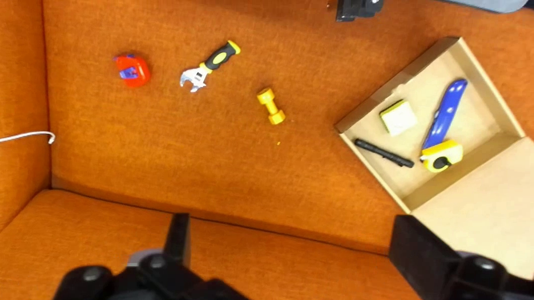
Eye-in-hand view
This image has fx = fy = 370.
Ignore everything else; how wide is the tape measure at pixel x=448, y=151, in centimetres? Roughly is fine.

5 cm.

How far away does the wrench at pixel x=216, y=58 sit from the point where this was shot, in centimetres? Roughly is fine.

70 cm.

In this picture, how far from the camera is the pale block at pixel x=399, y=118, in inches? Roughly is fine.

28 in.

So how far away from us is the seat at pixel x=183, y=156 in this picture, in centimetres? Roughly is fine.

82 cm.

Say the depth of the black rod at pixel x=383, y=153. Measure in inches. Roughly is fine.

29 in.

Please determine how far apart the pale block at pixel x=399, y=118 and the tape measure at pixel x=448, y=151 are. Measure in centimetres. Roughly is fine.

12 cm.

